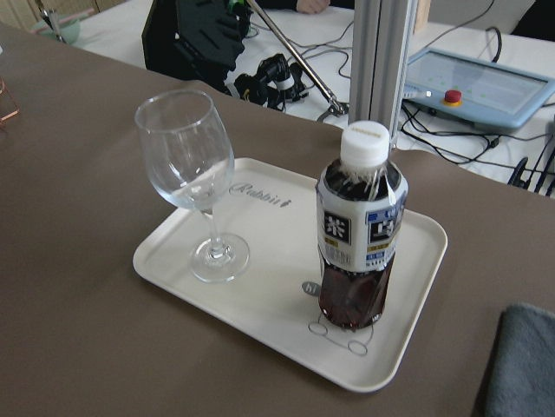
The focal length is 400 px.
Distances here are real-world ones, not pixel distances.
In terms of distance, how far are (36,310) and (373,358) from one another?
0.372m

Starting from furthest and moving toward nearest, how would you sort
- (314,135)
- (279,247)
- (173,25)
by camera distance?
(173,25) > (314,135) > (279,247)

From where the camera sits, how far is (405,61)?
468 mm

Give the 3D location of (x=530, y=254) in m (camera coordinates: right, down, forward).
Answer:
(0.287, 0.054, 0.455)

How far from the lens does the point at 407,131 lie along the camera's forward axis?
0.807m

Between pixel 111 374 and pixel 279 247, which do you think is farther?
pixel 279 247

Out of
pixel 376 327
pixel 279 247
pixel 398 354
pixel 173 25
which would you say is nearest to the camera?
pixel 398 354

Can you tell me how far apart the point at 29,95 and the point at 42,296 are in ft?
1.994

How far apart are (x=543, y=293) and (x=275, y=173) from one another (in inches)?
14.18

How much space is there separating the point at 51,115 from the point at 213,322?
626 millimetres

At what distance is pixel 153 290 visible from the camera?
0.460 m

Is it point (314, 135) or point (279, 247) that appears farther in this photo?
point (314, 135)

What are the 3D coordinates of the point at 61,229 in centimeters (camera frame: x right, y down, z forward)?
(-30.0, 3.1, 55.3)

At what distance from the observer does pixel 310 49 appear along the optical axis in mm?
1179

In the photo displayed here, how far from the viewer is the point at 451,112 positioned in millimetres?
822

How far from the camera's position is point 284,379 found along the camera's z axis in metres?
0.370

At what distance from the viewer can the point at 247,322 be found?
415 millimetres

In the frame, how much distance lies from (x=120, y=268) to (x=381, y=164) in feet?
1.175

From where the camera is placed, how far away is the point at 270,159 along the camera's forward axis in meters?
0.626

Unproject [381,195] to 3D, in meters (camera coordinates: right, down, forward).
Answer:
(0.069, -0.008, 0.271)

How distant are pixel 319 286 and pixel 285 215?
0.121m

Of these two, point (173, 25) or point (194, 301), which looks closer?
point (194, 301)

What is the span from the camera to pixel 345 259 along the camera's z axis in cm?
31.4
